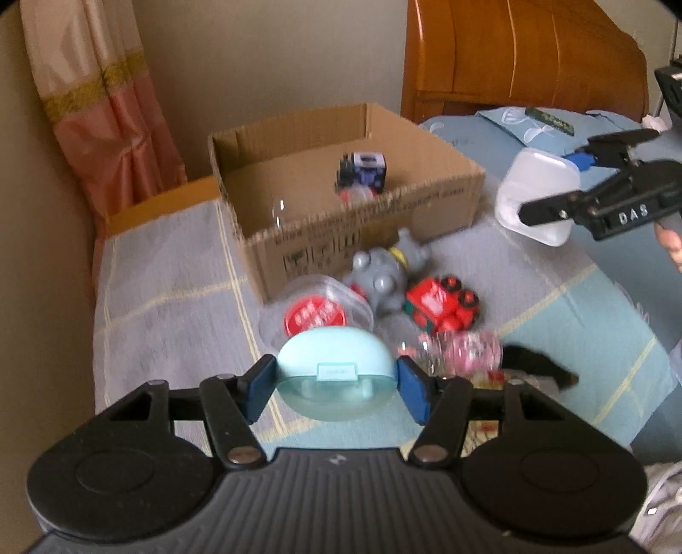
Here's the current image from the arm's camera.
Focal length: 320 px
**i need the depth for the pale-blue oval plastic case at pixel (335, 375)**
approximately 12.0cm

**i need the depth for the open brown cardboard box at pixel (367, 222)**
approximately 25.1cm

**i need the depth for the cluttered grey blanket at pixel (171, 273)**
approximately 29.1cm

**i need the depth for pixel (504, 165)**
approximately 62.8cm

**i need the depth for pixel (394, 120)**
approximately 38.5cm

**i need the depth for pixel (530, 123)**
approximately 65.2cm

